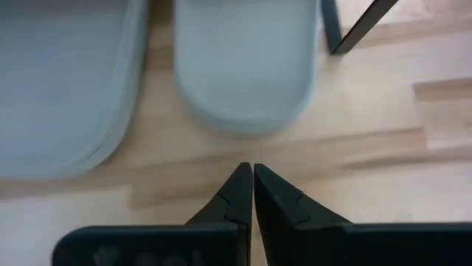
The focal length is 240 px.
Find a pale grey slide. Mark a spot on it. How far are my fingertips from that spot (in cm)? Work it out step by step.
Where the fingertips would meet: pixel (258, 173), depth ≈ 10.9 cm
Pale grey slide: pixel (246, 40), depth ≈ 13.3 cm
Forward = object depth − fingertip depth = 13.3 − 10.9 = 2.4 cm
Right of the fingertips ≈ -0.4 cm
Down from the fingertips ≈ -7.0 cm
Total distance = √(forward² + right² + down²) = √(2.4² + (-0.4)² + (-7.0)²) = 7.4 cm
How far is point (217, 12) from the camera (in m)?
0.136
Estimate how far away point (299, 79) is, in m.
0.131
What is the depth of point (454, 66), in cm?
15.4
